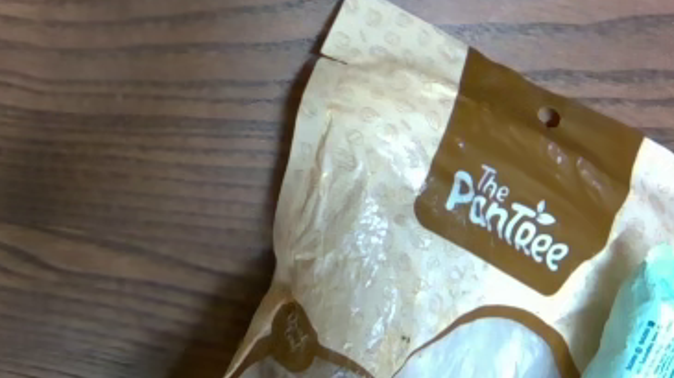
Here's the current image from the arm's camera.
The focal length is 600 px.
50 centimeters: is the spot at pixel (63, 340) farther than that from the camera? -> no
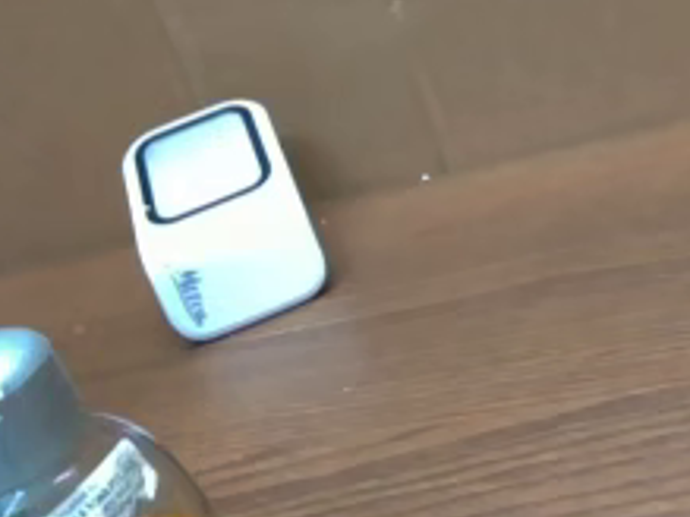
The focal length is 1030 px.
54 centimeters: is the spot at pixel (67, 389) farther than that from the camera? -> no
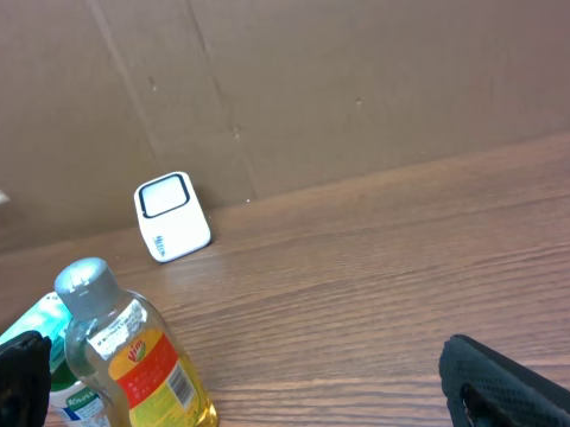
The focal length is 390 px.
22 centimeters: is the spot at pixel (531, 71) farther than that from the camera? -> yes
